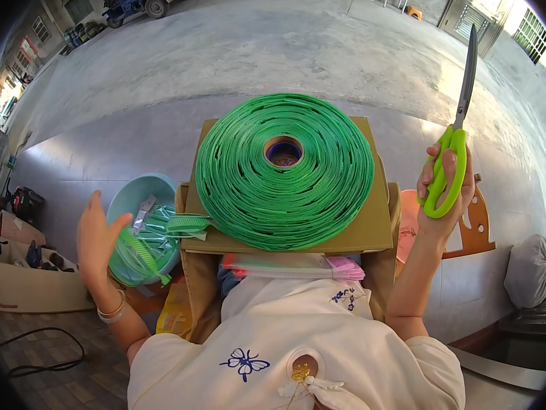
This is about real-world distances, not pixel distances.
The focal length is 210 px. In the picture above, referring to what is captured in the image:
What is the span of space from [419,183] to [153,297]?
0.65 metres

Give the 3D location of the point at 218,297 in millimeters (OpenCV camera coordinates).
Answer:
(-123, 206, 427)

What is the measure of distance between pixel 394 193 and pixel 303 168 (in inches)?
9.33

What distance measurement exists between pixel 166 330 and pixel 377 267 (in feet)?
2.19

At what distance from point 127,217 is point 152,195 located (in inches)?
17.58

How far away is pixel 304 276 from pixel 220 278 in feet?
0.68

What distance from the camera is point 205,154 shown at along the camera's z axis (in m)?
0.42

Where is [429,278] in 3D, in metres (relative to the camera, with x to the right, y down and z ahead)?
(0.225, 0.106, 0.225)

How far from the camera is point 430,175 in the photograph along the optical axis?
7.48 inches

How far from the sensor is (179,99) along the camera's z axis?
3.976 feet

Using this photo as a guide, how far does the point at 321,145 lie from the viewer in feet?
1.36

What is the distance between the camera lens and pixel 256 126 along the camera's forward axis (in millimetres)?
437

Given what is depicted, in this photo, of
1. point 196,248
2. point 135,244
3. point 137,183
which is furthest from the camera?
point 137,183

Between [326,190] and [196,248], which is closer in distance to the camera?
[326,190]

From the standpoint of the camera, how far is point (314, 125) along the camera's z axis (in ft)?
1.42

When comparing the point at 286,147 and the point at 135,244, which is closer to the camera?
the point at 135,244

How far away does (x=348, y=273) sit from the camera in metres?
0.37

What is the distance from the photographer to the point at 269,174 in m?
0.40

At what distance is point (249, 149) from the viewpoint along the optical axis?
416 millimetres

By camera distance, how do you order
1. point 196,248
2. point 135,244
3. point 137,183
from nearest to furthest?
point 135,244 → point 196,248 → point 137,183

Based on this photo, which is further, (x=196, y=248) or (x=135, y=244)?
(x=196, y=248)

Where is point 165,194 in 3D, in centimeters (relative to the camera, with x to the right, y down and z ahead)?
(-38.1, -3.8, 67.5)

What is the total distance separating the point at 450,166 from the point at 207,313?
0.48m
